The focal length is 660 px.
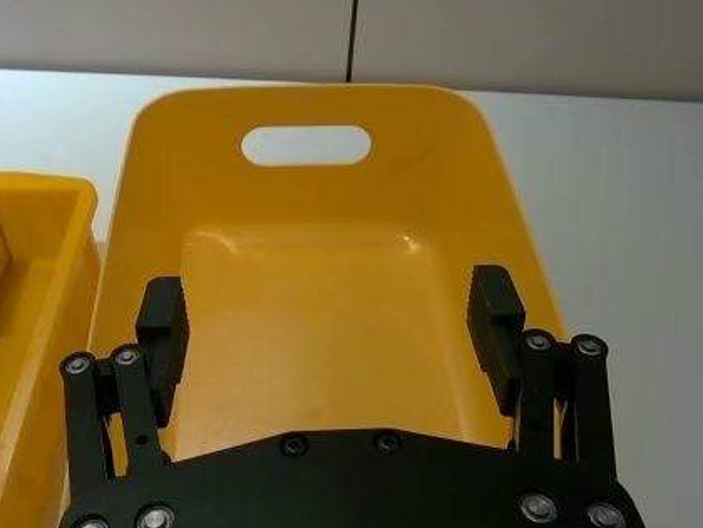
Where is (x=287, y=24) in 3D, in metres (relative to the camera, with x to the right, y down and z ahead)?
(-0.054, -0.200, 0.536)

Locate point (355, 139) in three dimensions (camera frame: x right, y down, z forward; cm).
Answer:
(0.3, -10.5, 55.2)

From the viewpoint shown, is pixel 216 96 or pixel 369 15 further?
pixel 369 15

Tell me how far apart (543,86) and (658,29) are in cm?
10.0

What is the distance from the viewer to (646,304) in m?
0.46

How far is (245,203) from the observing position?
1.455ft

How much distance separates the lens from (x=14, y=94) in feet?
1.75

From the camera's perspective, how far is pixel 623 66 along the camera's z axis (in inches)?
22.73

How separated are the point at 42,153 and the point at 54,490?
0.893ft

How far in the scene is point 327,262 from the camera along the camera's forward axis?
452 millimetres

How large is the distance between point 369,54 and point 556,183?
19.1 cm

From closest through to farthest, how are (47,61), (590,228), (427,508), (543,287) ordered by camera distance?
1. (427,508)
2. (543,287)
3. (590,228)
4. (47,61)

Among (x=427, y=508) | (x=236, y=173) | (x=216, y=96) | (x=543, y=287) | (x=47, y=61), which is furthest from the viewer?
(x=47, y=61)

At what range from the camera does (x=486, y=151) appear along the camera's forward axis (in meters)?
0.38

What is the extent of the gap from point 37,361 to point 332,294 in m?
0.19

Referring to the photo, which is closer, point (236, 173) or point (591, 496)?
point (591, 496)

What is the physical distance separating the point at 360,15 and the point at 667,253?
0.976ft

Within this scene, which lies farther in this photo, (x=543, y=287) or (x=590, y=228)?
(x=590, y=228)

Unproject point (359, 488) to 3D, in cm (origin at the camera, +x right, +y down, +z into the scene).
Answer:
(0.1, 3.8, 11.4)

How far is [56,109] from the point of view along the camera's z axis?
527mm

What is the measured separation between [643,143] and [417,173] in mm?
247

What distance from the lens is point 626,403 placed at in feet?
1.35

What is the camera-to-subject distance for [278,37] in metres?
0.55
